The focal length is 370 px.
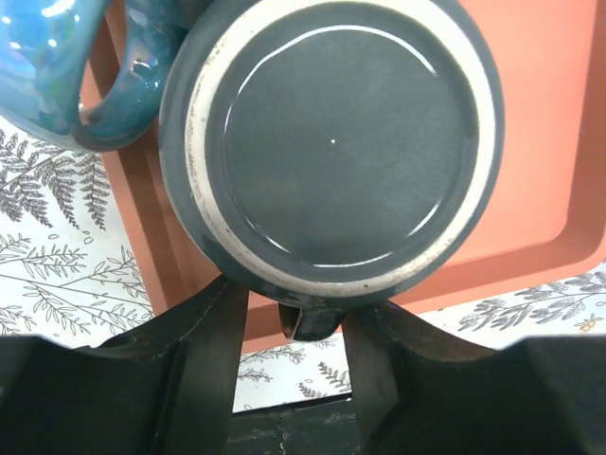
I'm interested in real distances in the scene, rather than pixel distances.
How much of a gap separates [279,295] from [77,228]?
14.3cm

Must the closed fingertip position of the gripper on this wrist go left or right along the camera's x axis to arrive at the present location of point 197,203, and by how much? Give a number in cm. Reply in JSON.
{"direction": "left", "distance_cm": 2.1}

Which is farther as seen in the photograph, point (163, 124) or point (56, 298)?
point (56, 298)

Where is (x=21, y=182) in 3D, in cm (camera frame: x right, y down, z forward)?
(-13.2, -2.3, 17.6)

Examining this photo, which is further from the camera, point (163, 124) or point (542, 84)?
point (542, 84)

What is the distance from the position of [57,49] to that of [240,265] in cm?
5.5

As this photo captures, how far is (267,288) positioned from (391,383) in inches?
1.48

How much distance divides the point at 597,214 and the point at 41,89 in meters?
0.227

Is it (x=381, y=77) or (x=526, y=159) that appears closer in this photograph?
(x=381, y=77)

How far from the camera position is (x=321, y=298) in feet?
0.304

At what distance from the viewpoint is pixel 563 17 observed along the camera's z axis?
6.44 inches

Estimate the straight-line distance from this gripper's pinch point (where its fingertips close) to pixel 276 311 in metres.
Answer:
0.047

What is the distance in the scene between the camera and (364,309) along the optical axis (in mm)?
98

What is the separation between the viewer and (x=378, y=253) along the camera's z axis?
0.090m

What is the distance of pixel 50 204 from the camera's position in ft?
0.594

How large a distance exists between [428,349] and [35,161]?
0.620 ft

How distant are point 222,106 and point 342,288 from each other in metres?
0.050

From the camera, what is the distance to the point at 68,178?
17.8 cm

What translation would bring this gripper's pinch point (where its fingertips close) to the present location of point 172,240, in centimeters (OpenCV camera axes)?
(-5.7, -1.4, 2.7)

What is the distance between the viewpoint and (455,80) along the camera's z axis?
7.9 centimetres

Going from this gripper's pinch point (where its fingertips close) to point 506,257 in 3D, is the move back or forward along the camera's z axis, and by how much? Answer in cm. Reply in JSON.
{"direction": "forward", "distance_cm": 4.8}

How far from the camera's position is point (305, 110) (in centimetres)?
8.0

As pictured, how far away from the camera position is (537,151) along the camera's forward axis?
0.184 metres

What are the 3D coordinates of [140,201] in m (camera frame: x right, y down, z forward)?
(-0.064, -0.012, 0.154)

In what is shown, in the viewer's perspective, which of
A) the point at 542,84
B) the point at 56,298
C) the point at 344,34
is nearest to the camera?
the point at 344,34

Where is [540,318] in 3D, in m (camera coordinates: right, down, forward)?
(0.160, 0.058, 0.241)

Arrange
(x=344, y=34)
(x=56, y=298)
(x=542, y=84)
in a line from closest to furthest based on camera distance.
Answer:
(x=344, y=34), (x=542, y=84), (x=56, y=298)
